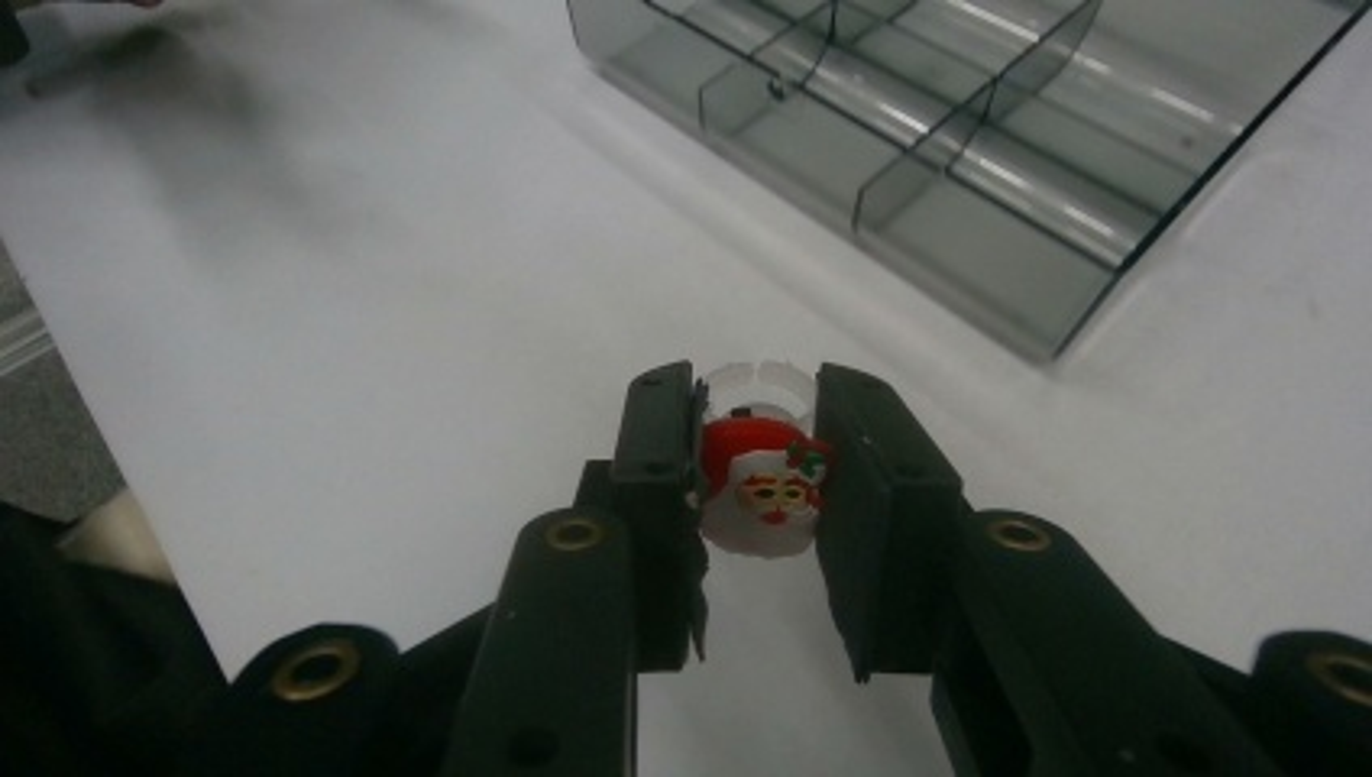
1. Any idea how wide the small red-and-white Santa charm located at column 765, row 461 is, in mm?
16 millimetres wide.
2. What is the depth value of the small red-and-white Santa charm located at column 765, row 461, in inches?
Its depth is about 3.4 inches.
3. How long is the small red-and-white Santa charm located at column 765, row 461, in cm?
It measures roughly 2.6 centimetres.
